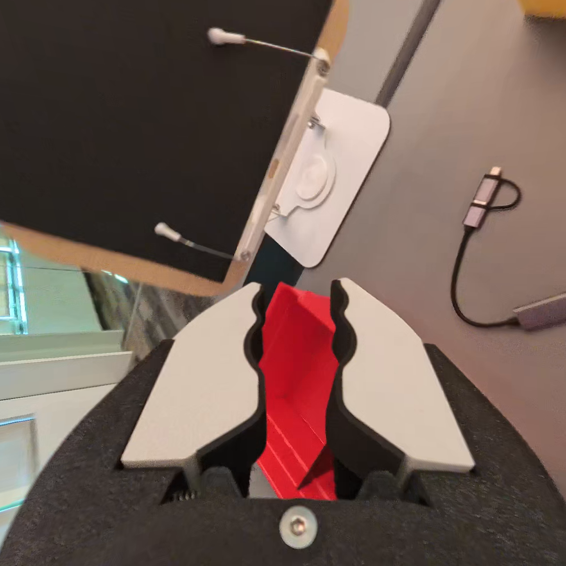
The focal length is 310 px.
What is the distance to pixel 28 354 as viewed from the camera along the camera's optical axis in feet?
9.87

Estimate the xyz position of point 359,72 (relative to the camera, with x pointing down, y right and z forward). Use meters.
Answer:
(-0.274, 0.103, 0.431)

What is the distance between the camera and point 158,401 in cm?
7.4

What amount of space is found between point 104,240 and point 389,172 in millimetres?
328

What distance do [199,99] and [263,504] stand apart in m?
0.32

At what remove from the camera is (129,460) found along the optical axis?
0.06 metres

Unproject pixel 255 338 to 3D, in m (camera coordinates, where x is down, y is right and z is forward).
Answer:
(0.018, -0.008, 0.098)

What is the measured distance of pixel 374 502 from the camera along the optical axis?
4.9 centimetres

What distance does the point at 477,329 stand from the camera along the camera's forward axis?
30.1 centimetres

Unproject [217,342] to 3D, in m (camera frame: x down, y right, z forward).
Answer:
(0.018, -0.019, 0.093)

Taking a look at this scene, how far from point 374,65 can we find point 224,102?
236mm

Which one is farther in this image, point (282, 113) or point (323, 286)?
point (323, 286)

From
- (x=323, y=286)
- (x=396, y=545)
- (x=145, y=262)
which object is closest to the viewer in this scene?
(x=396, y=545)

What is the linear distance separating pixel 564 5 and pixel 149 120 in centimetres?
35.4

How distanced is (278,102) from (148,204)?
0.16m

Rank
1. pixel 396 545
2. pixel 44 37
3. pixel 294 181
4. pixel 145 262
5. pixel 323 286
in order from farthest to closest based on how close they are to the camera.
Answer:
1. pixel 294 181
2. pixel 323 286
3. pixel 145 262
4. pixel 44 37
5. pixel 396 545

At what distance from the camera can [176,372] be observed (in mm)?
82

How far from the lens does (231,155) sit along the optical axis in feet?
1.05

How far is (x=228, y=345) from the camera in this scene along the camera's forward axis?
0.09m

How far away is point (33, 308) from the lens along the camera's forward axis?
3.81m

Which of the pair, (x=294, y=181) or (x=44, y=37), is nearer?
(x=44, y=37)

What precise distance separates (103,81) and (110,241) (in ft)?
0.45
